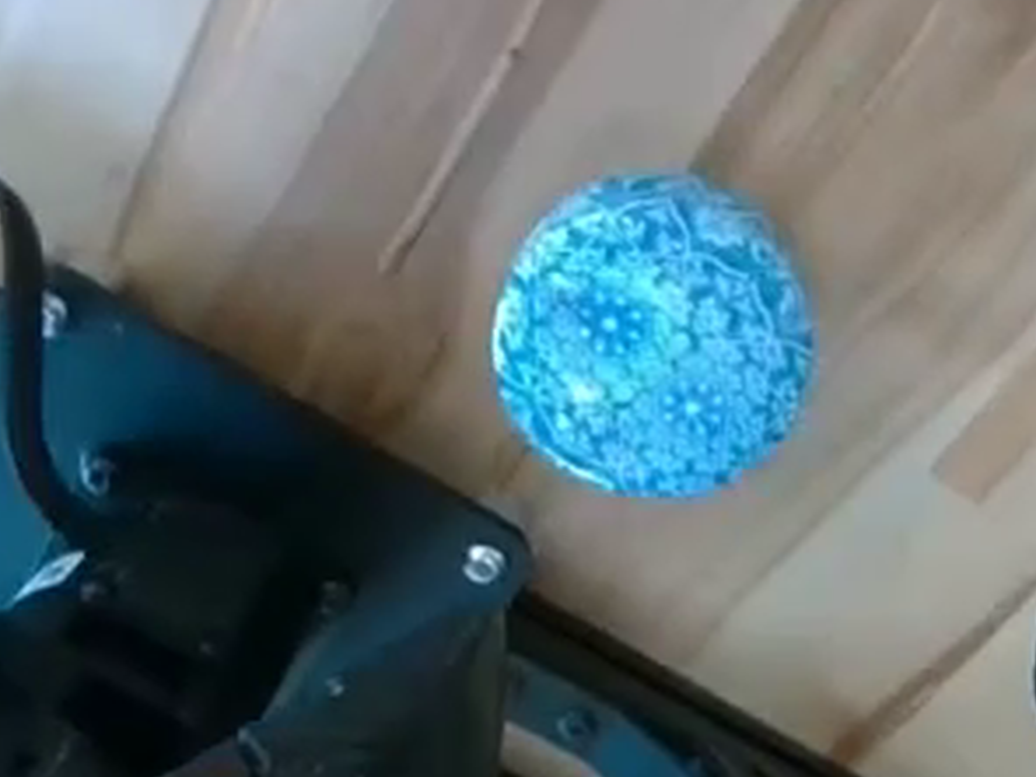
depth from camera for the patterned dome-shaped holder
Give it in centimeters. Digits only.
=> 21.8
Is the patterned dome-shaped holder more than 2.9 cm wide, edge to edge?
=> yes
